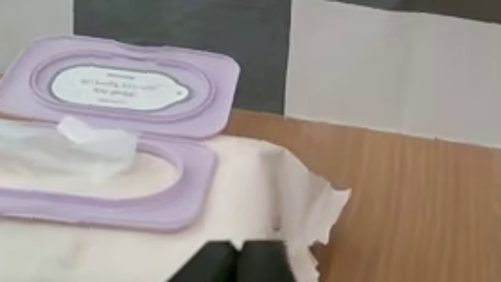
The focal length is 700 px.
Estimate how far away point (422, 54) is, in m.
0.448
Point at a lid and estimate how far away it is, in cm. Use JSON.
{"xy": [146, 88], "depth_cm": 34.4}
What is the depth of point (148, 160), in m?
0.288
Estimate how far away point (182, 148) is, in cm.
29.9
